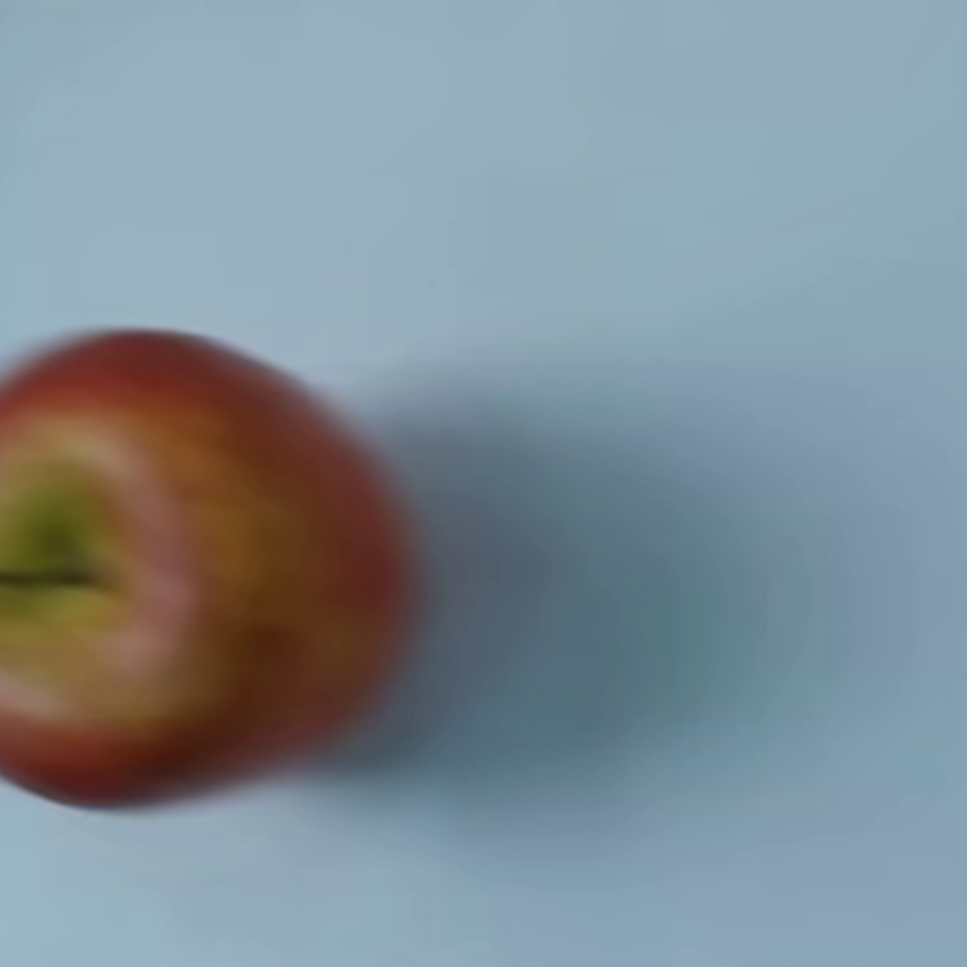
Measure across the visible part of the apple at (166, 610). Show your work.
Actual span: about 7.2 cm
Edge pixels: (39, 355), (248, 772)
Apparent span = sqrt((248 - 39)^2 + (772 - 355)^2) = 466 px
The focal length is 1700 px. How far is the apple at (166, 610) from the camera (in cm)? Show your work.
Distance = focal length * actual span / apparent span = 1700 * 7.2 / 466 = 26.3 cm
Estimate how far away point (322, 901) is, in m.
0.329
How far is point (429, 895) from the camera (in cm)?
32.6
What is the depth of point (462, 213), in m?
0.330
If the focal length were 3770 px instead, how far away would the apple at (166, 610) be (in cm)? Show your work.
Distance = focal length * actual span / apparent span = 3770 * 7.2 / 466 = 58.2 cm
